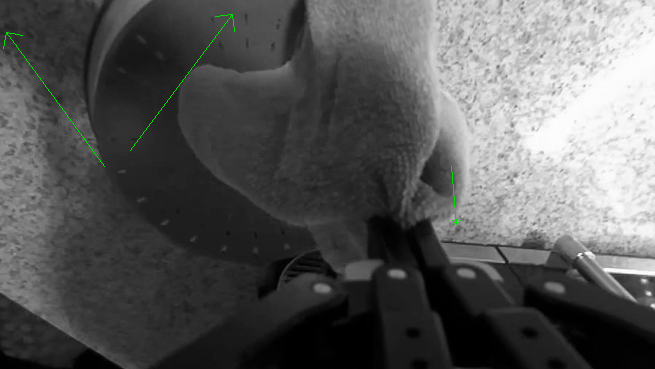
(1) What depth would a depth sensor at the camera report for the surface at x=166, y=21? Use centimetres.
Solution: Approximately 33.4 cm.
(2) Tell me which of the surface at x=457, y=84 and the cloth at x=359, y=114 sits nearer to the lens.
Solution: It's the cloth at x=359, y=114.
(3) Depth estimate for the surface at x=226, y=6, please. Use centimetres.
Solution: It's about 33.4 cm away.
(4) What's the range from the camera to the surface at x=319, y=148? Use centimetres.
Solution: The depth is 16.4 cm.
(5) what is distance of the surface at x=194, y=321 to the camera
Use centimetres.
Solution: It's 53.2 cm away.
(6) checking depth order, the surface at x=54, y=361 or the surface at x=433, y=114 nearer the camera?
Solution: the surface at x=433, y=114
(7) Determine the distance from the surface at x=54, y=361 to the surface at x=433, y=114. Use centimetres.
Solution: Roughly 78.9 cm in a straight line.
